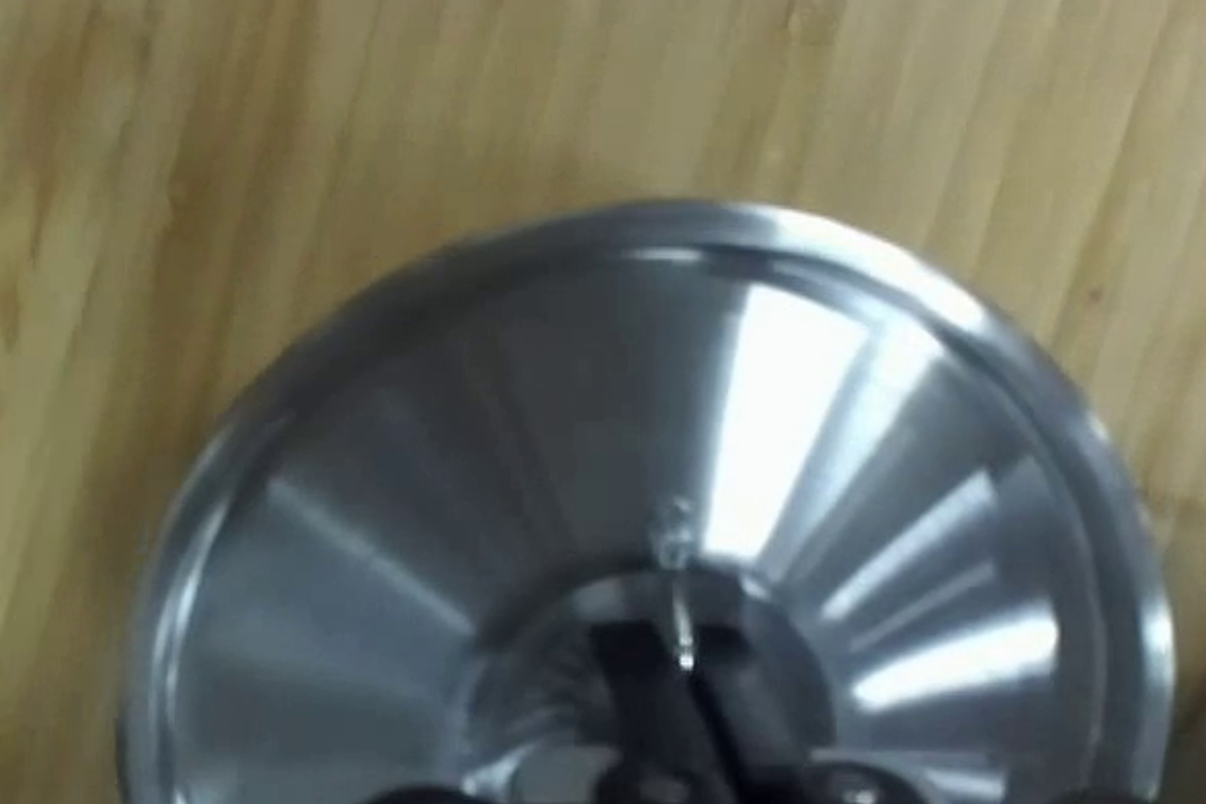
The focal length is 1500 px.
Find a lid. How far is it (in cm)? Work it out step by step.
Location: (661, 396)
Edge pixels: (144, 578), (1133, 493)
Size in the image = sqrt((1133 - 144)^2 + (578 - 493)^2) = 993 px
Actual size ≈ 10.9 cm
Depth = focal length * actual size / size in the image = 1500 * 10.9 / 993 = 16.5 cm
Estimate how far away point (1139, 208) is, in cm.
21.8
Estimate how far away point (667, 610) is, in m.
0.160
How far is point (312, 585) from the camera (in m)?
0.162
